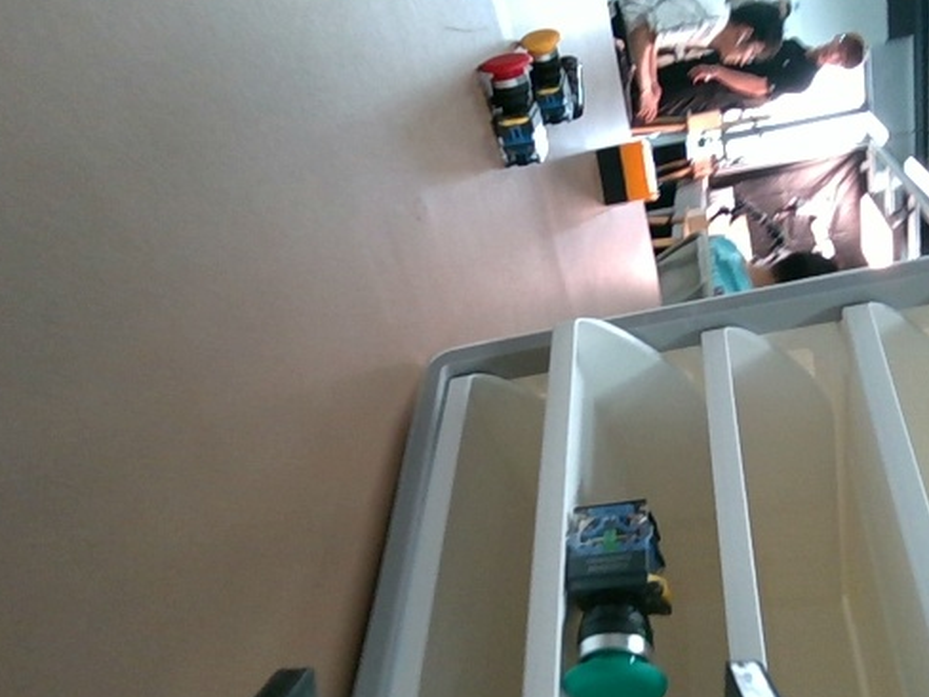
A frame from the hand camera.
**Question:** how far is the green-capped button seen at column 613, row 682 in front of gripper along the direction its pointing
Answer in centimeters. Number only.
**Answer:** 7.8

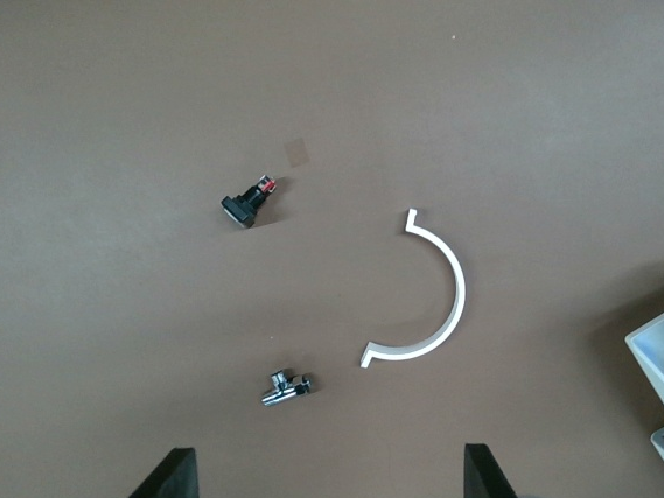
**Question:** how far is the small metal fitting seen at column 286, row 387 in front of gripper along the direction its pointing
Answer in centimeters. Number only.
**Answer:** 38.3

